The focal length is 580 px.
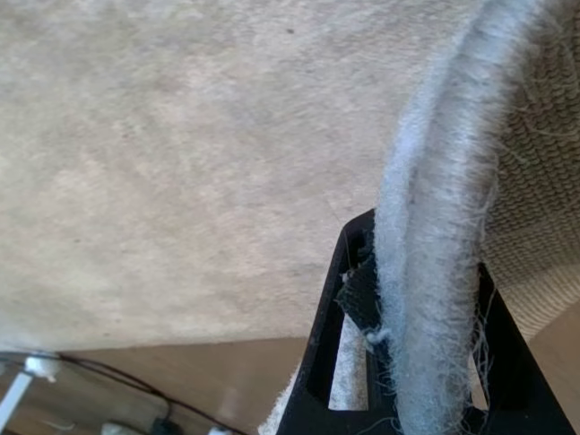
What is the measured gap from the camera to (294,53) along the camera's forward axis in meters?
0.33

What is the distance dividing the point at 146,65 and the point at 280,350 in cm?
42.7

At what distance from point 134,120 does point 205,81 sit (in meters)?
0.08

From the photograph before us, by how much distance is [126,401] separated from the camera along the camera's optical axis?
120.6cm

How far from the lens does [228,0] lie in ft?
1.03

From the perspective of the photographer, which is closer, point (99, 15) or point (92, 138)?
point (99, 15)

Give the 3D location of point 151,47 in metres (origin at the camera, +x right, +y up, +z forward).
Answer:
(-0.079, 0.098, 0.358)

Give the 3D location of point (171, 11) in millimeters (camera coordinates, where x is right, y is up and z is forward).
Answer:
(-63, 110, 331)

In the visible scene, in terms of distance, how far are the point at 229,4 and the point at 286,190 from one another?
0.15 m

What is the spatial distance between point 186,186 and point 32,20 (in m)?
0.15

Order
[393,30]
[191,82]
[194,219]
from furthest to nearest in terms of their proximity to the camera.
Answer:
1. [194,219]
2. [191,82]
3. [393,30]

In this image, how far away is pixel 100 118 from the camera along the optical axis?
43.3cm

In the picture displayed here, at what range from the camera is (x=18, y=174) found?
1.777ft

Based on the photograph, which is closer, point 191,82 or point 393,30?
point 393,30

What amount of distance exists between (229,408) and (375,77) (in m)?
0.83

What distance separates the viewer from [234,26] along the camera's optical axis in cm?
32.6

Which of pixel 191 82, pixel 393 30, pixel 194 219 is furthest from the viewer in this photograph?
pixel 194 219

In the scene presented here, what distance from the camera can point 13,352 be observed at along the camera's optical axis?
3.711 ft

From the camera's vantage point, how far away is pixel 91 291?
72.7 centimetres

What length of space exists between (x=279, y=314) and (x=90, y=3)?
1.180 feet

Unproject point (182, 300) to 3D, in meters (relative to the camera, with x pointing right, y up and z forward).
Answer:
(-0.119, -0.094, 0.665)

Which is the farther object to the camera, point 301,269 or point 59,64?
point 301,269

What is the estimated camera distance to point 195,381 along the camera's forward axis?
3.076 feet
